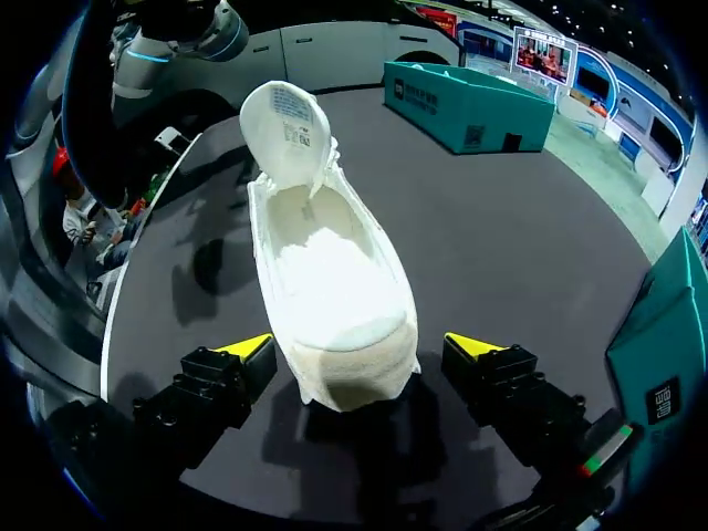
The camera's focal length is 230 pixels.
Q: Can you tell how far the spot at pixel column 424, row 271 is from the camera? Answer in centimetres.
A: approximately 22.5 centimetres
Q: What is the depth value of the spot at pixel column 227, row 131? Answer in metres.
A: approximately 0.589 metres
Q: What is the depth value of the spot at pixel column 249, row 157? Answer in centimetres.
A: approximately 41.9 centimetres
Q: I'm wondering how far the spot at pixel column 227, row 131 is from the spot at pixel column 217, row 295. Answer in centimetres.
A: approximately 62.9 centimetres
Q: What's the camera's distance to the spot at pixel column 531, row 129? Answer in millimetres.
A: approximately 352 millimetres
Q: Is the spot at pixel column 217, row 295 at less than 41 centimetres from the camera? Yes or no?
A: yes
